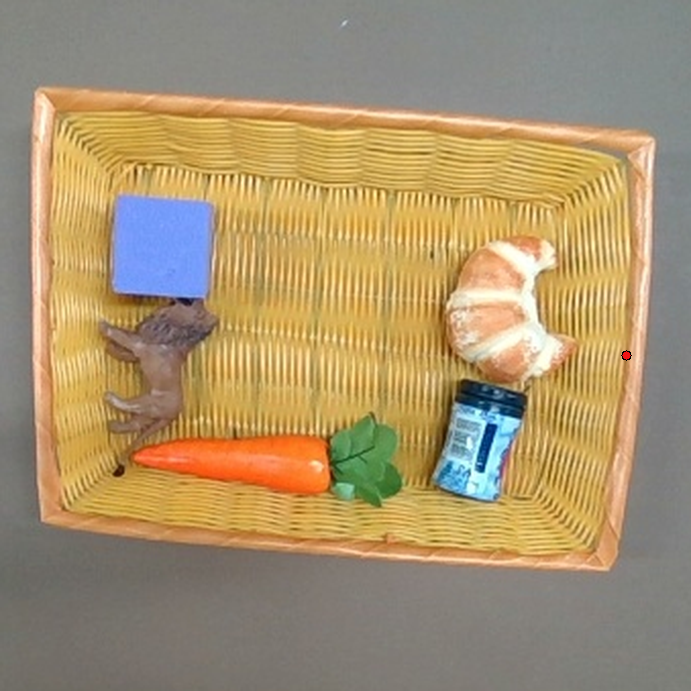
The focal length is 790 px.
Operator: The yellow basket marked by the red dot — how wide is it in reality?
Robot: 393 mm
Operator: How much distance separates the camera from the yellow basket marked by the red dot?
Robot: 514 mm
